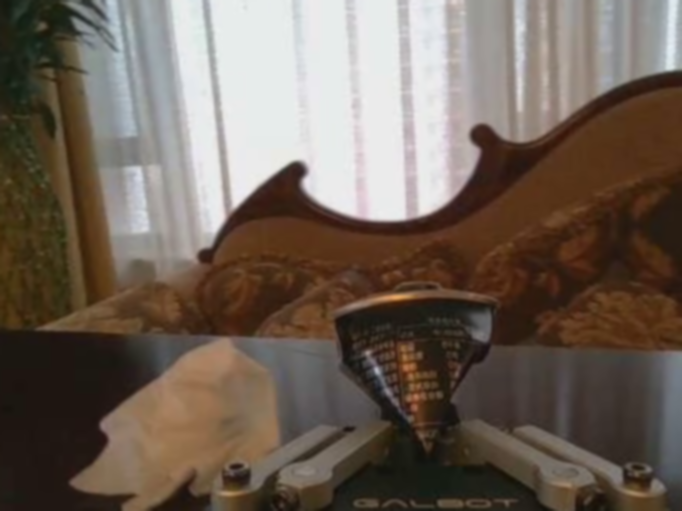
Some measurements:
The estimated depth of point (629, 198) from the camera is 4.3 feet.
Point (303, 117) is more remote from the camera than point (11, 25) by 1.9 feet.
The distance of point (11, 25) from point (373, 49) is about 3.9 feet.
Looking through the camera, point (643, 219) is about 4.2 feet away.
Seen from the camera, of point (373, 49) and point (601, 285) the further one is point (373, 49).
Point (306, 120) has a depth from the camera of 7.9 feet.
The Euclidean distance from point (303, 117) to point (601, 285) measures 4.8 feet.
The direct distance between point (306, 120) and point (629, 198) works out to 4.6 feet.
